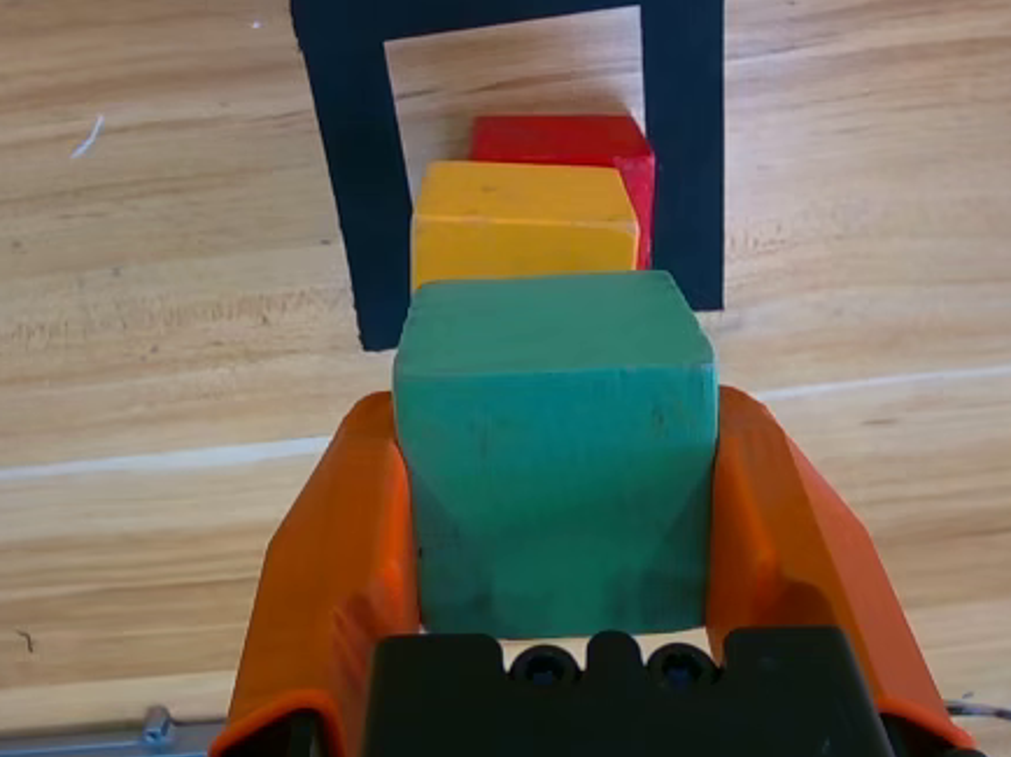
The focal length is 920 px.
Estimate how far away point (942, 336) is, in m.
0.26
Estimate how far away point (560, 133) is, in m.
0.21
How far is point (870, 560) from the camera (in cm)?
9.9
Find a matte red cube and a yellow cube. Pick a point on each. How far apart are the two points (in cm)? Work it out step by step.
Matte red cube: at (539, 140), depth ≈ 20.9 cm
Yellow cube: at (488, 217), depth ≈ 16.1 cm
Offset in the image plane ≈ 2.8 cm
Depth offset = 20.9 − 16.1 = 4.8 cm
Straight-line distance = √(offset in the image plane² + depth offset²) = √(2.8² + 4.8²) = 5.6 cm
